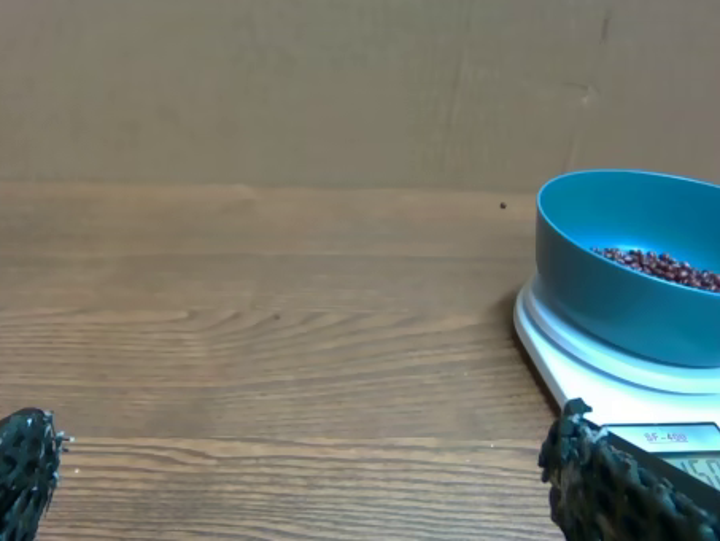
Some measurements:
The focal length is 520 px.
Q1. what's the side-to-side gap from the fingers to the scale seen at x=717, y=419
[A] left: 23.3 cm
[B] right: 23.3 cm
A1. [B]

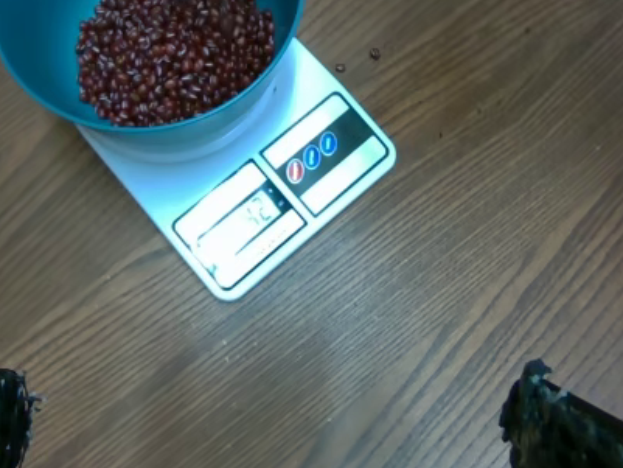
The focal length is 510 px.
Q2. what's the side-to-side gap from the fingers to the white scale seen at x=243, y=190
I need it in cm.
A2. left: 2.0 cm

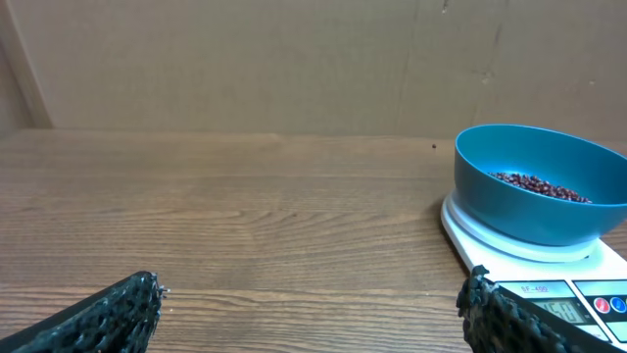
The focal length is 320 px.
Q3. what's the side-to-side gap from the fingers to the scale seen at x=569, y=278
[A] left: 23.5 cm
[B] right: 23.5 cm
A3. [B]

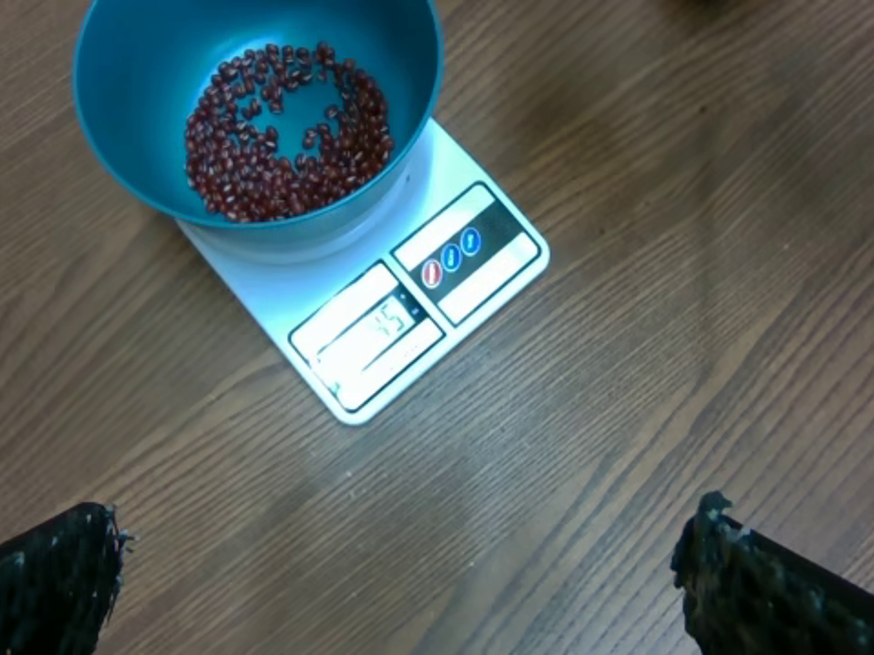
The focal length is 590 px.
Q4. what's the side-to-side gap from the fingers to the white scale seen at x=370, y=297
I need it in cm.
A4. left: 2.0 cm

